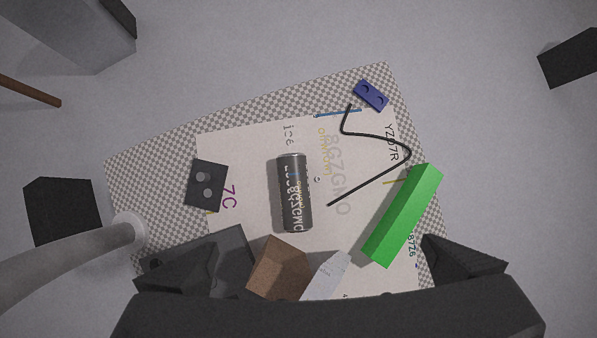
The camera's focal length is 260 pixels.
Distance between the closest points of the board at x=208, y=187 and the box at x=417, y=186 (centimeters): 27.9
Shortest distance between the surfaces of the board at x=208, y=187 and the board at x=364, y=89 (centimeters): 28.2
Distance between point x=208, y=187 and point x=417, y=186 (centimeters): 37.9
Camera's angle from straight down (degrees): 5
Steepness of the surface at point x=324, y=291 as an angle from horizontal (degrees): 20
